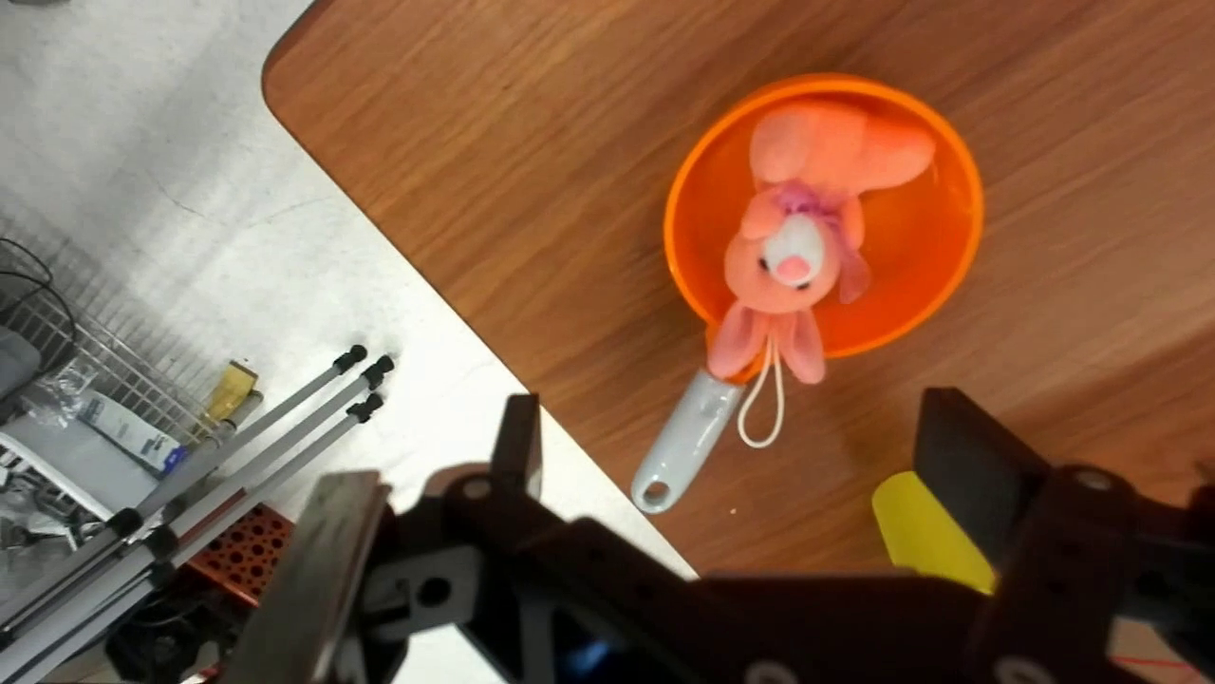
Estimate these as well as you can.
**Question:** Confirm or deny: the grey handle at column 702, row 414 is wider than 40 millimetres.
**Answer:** no

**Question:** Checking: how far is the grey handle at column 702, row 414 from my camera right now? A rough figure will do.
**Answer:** Looks like 25 centimetres.

